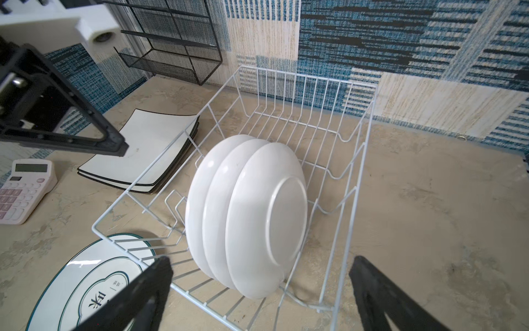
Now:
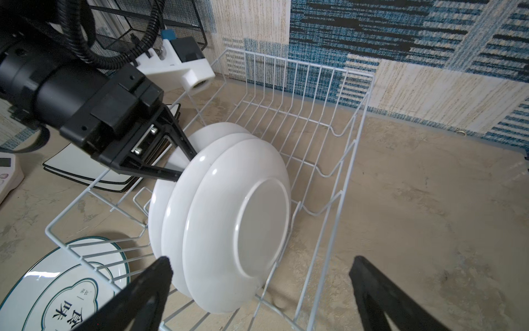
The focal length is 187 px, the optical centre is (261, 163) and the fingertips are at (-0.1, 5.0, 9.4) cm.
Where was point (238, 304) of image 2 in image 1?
[265, 294]
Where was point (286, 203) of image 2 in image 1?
[305, 201]
